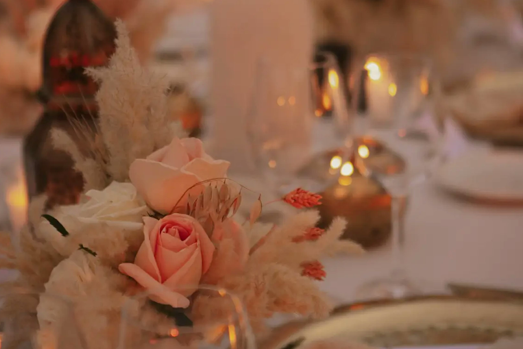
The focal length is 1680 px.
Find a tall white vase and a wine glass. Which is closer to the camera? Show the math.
Tall white vase: at (253, 33), depth ≈ 165.5 cm
Wine glass: at (395, 145), depth ≈ 144.9 cm
Compare the depths: 144.9 < 165.5
Closer to the camera: wine glass
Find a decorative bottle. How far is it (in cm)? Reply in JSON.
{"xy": [68, 89], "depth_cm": 139.3}
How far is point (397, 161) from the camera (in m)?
1.435
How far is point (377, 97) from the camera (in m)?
1.477
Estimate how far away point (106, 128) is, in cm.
114.7
